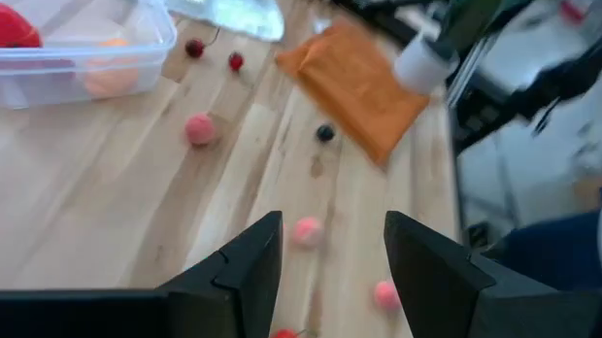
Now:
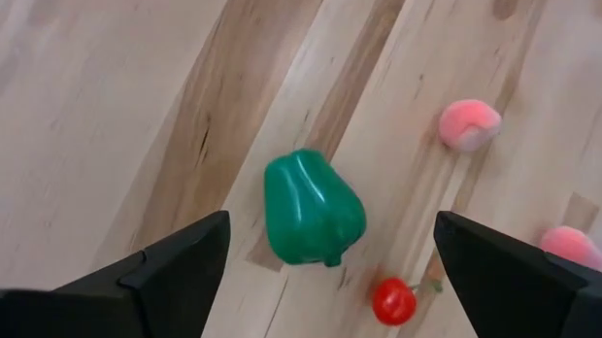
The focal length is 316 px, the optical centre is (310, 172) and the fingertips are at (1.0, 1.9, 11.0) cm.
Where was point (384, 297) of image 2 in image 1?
out of view
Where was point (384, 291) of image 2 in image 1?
out of view
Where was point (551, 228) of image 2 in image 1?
[377, 284]
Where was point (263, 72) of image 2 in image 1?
[190, 219]
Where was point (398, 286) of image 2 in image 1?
[287, 334]
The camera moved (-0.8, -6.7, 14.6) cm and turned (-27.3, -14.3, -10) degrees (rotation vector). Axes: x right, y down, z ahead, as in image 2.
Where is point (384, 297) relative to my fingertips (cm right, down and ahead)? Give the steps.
Same point in image 1: out of view, so can't triangulate
Estimated depth ≈ 17.8 cm
Right of the camera = (x - centre x) · depth / focal length = (384 - 310) · 17.8 / 316 = 4.2 cm
Down from the camera = (y - centre y) · depth / focal length = (297 - 172) · 17.8 / 316 = 7.0 cm
Offset = (right, down, depth) - fingertips = (4.2, 7.0, 17.8) - (1.0, 1.9, 11.0) = (3.2, 5.1, 6.8) cm
Between the fingers? no
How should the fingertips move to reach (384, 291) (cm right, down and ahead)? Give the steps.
Same point in image 1: out of view, so can't triangulate
Estimated depth ≈ 18.0 cm
Right of the camera = (x - centre x) · depth / focal length = (384 - 310) · 18.0 / 316 = 4.2 cm
Down from the camera = (y - centre y) · depth / focal length = (291 - 172) · 18.0 / 316 = 6.8 cm
Offset = (right, down, depth) - fingertips = (4.2, 6.8, 18.0) - (1.0, 1.9, 11.0) = (3.2, 4.9, 7.0) cm
Between the fingers? no
